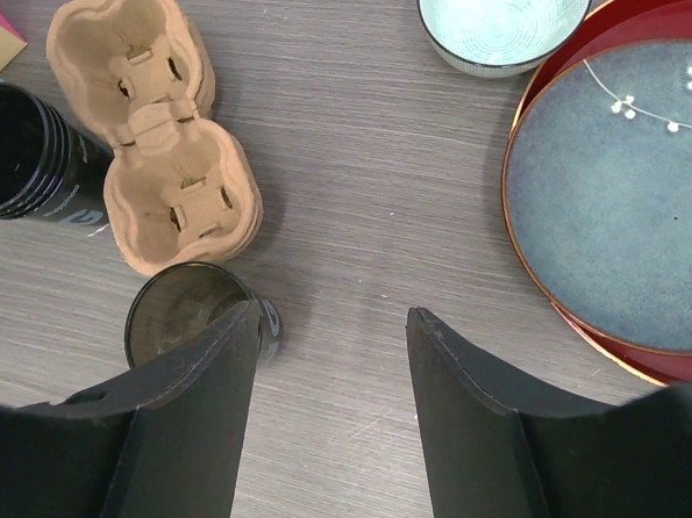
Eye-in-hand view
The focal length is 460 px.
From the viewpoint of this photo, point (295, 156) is 38 centimetres away.
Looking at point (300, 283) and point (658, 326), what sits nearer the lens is point (658, 326).
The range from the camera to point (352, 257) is 36 centimetres.
